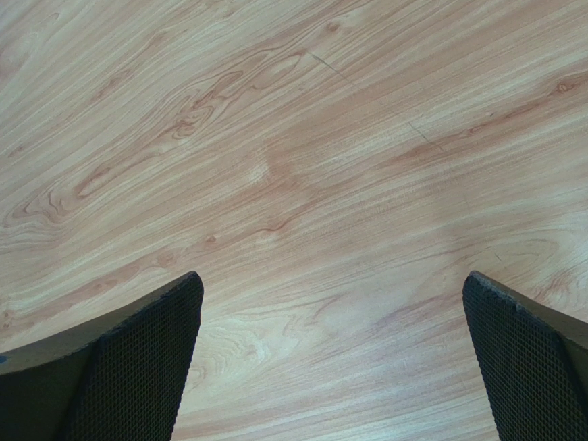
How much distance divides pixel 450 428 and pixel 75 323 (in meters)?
0.344

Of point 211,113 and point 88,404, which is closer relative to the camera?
point 88,404

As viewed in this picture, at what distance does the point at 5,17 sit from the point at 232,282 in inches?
17.07

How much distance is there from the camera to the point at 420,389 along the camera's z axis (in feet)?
0.847

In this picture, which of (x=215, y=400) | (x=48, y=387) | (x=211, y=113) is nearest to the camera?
(x=48, y=387)

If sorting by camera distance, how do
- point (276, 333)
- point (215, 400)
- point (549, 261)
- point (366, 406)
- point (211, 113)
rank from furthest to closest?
point (211, 113) → point (215, 400) → point (276, 333) → point (366, 406) → point (549, 261)

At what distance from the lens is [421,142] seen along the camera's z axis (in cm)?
27.1

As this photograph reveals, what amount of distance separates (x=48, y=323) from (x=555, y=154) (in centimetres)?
45.7

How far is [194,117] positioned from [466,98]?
21.7 centimetres

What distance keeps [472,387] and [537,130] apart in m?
0.154

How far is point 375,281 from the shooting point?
0.278 metres

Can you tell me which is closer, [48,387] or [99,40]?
[48,387]

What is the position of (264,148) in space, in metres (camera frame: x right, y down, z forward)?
(-0.021, -0.054, 0.332)

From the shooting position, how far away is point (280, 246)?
1.040 feet

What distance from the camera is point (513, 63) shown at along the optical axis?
247mm

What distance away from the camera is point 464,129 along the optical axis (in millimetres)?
258

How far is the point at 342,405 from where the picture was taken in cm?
28.3

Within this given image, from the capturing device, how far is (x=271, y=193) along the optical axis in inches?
12.80

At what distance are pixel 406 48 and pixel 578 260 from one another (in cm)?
16.9

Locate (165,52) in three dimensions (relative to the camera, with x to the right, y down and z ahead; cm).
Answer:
(-11.0, -14.6, 39.3)

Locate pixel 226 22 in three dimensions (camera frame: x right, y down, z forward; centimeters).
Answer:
(-5.3, -16.0, 36.1)

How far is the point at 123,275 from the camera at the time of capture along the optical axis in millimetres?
396

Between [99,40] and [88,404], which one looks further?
[99,40]
